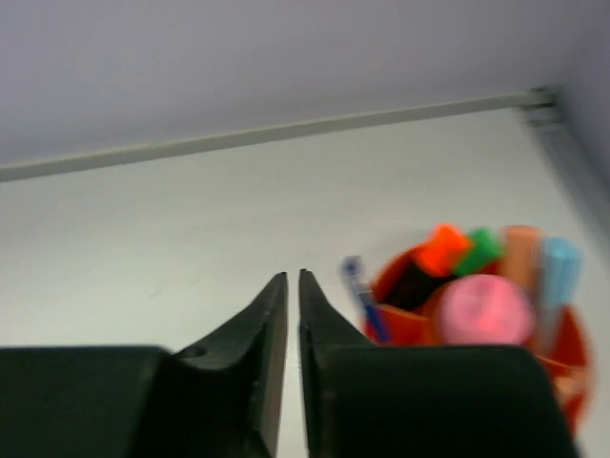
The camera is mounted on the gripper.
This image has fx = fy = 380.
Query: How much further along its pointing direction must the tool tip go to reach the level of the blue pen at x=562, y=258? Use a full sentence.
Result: Ignoring sideways offset, the blue pen at x=562, y=258 is ahead of the fingertips along the gripper's pointing direction by 61 millimeters.
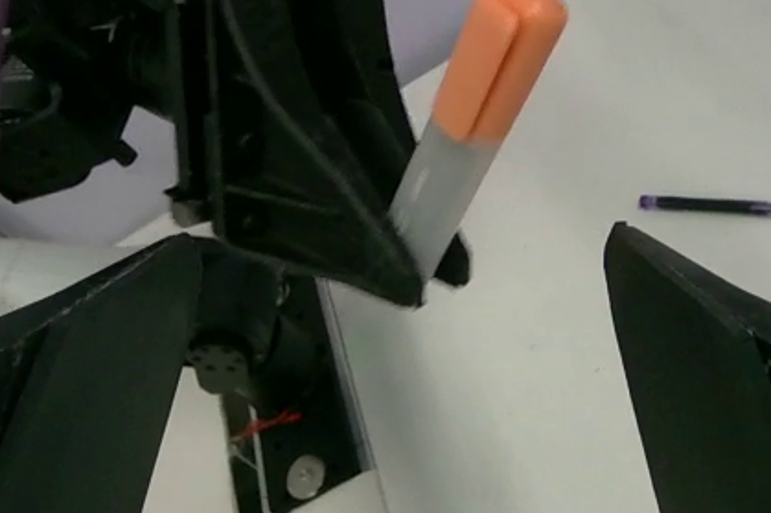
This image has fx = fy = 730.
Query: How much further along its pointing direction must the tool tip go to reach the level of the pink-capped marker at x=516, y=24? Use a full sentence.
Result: Ignoring sideways offset, the pink-capped marker at x=516, y=24 is ahead of the fingertips along the gripper's pointing direction by 44 millimeters.
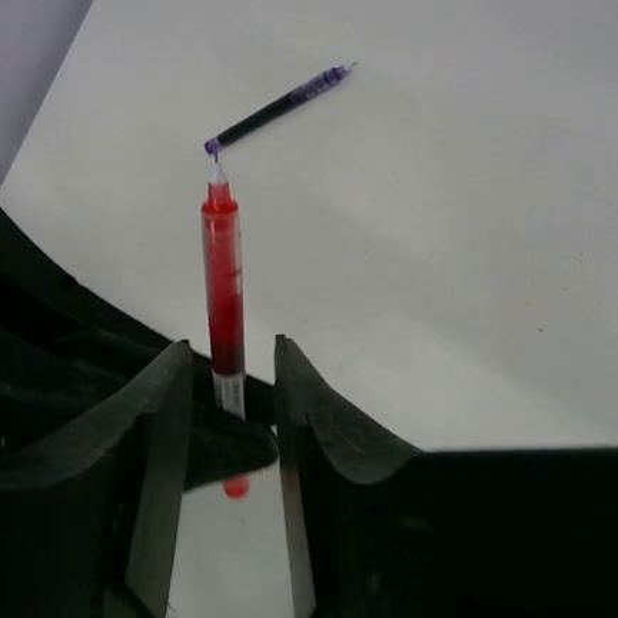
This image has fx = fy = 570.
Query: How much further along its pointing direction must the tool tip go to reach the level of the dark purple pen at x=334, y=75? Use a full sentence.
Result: Ignoring sideways offset, the dark purple pen at x=334, y=75 is ahead of the fingertips along the gripper's pointing direction by 242 millimeters.
